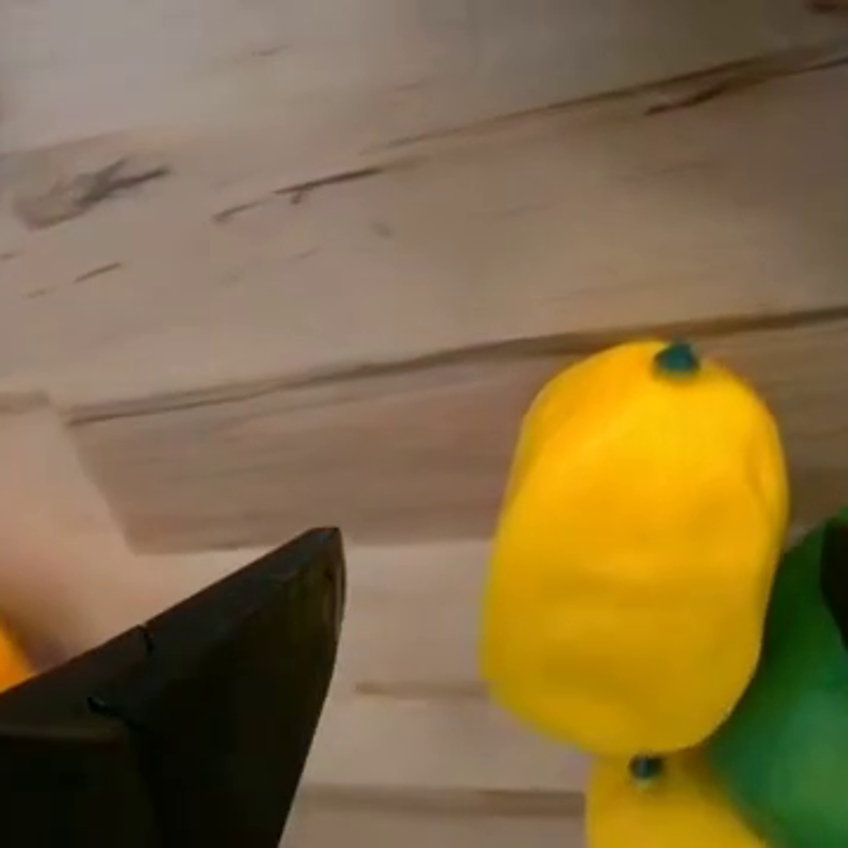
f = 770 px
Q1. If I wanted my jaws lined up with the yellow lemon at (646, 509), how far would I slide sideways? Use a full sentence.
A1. The TCP must translate sideways to align with the yellow lemon at (646, 509), by 6 millimetres to the right.

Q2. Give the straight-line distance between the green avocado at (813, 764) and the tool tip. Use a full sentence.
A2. The separation between the fingertips and the green avocado at (813, 764) measures 45 millimetres.

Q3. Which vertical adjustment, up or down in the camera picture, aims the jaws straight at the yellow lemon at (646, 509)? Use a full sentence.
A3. Going by the hand-eye camera, the hand must shift toward the yellow lemon at (646, 509) up.

